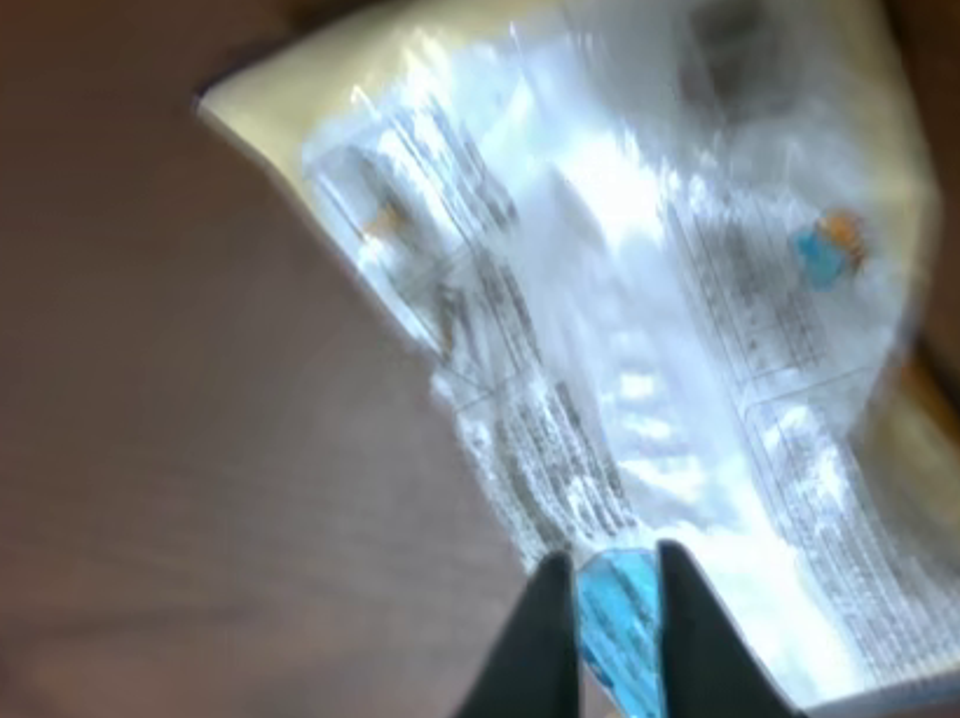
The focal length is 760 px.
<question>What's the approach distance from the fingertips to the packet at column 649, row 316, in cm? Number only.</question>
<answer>8.9</answer>
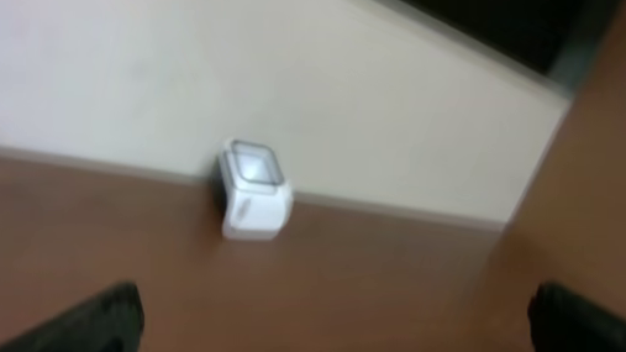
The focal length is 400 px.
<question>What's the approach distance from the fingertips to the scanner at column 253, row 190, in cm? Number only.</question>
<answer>38.5</answer>
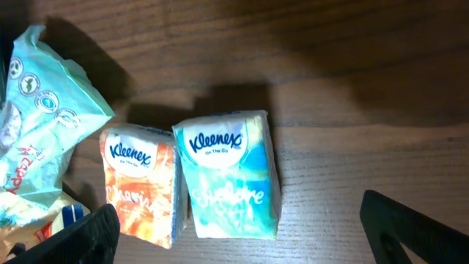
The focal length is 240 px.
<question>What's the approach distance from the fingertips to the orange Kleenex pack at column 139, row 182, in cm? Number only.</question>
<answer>4.6</answer>
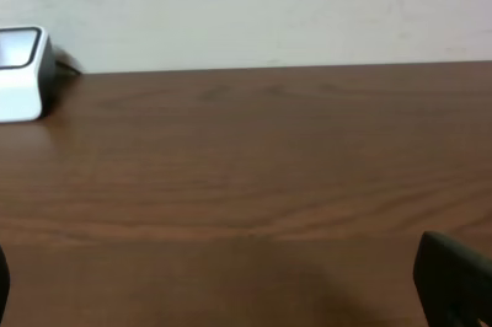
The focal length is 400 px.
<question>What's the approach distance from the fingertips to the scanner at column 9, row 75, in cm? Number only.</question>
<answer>37.7</answer>
